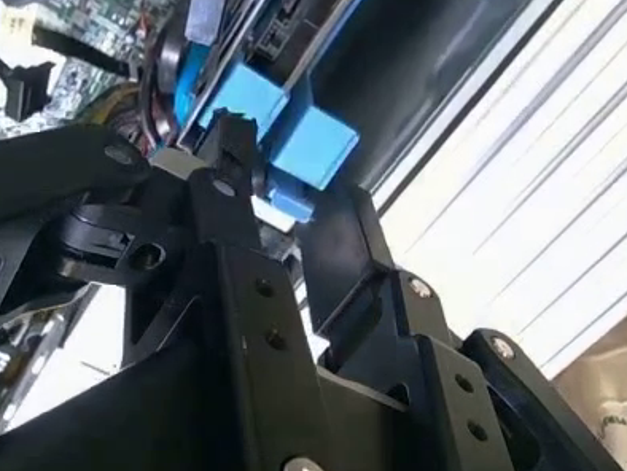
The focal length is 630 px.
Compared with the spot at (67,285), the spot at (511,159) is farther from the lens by 12.2 inches.
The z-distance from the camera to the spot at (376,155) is 9.6 inches.
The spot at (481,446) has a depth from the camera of 3.3 inches.
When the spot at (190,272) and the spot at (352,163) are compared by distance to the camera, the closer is the spot at (190,272).
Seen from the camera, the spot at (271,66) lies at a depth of 8.3 inches.
